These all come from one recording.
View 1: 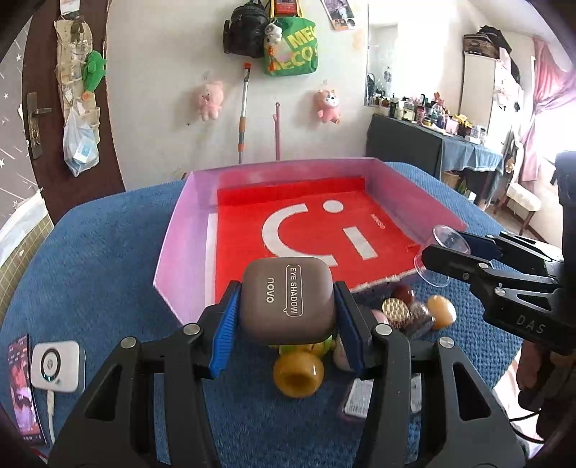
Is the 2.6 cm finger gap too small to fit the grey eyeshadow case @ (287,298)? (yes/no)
Yes
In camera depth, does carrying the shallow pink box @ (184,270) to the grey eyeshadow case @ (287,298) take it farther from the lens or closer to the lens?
Closer
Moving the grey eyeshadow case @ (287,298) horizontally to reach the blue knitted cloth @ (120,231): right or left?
Left
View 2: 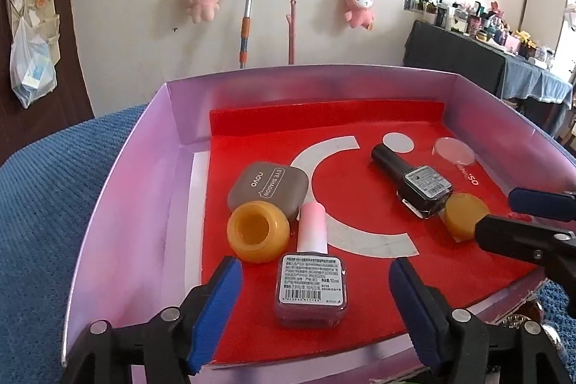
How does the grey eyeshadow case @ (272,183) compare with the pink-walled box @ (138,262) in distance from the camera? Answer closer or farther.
Farther
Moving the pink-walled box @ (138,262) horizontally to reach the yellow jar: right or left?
Right
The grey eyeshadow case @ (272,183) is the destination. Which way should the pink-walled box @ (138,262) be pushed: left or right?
Right
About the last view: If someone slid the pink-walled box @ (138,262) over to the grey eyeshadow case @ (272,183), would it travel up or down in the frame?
Up
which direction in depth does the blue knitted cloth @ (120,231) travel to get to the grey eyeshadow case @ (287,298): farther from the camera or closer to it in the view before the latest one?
Closer
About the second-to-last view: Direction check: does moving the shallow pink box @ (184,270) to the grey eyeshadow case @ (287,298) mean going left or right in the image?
Right
